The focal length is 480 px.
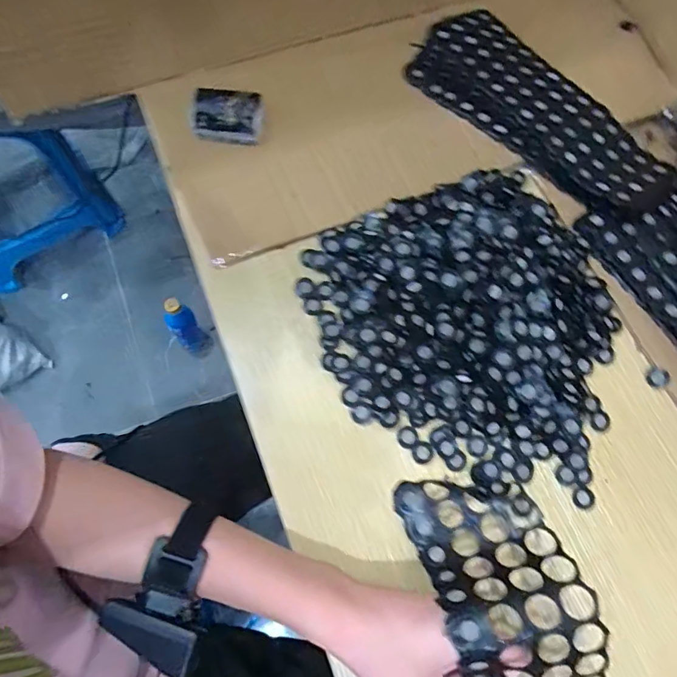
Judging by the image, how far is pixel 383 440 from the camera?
398 mm

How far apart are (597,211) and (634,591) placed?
0.352m

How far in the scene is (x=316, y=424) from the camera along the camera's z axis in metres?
0.399

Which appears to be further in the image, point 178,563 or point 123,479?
point 123,479

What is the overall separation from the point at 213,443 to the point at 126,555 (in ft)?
0.921

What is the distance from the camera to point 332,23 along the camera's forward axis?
546 millimetres

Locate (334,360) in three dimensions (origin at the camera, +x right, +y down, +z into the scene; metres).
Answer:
(-0.003, 0.019, 0.413)

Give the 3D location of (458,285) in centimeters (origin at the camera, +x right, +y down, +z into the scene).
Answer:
(10.4, -4.5, 41.1)

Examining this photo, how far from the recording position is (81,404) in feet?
3.761

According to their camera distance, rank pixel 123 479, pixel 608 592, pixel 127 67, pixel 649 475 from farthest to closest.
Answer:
pixel 127 67 → pixel 649 475 → pixel 608 592 → pixel 123 479

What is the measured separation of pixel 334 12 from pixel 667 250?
0.433 metres

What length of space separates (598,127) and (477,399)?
34.6 centimetres

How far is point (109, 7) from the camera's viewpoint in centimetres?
37.8

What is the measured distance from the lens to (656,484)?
1.361ft

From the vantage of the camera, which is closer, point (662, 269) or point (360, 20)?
point (662, 269)

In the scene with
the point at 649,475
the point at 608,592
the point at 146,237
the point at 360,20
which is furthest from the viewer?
the point at 146,237

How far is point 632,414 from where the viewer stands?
0.436 meters

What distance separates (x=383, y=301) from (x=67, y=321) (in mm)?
1195

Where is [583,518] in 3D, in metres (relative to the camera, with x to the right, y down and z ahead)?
(0.202, 0.148, 0.392)

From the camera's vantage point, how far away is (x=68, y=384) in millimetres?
1138

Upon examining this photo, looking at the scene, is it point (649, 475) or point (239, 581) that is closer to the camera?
point (239, 581)

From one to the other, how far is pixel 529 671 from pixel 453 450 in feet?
0.506

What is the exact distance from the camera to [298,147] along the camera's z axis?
0.509 metres
